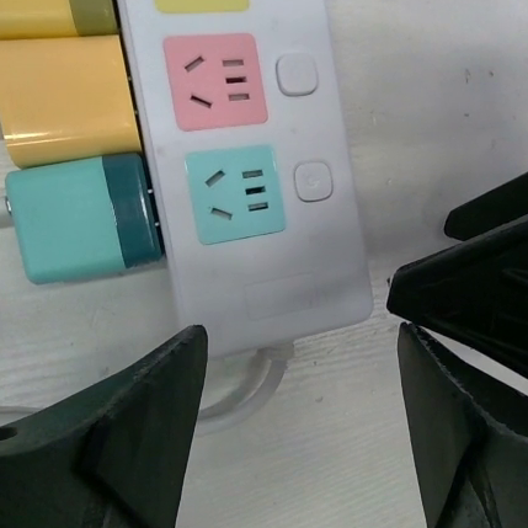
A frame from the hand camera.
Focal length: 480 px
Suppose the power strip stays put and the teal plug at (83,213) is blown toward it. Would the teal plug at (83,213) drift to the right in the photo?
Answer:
yes
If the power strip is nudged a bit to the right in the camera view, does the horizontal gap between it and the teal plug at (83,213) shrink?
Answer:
no
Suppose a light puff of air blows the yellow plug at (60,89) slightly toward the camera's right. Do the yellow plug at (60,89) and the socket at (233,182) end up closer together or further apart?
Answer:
closer together
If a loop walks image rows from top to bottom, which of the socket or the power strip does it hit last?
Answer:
the socket
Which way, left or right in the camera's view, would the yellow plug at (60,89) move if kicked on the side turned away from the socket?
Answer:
right
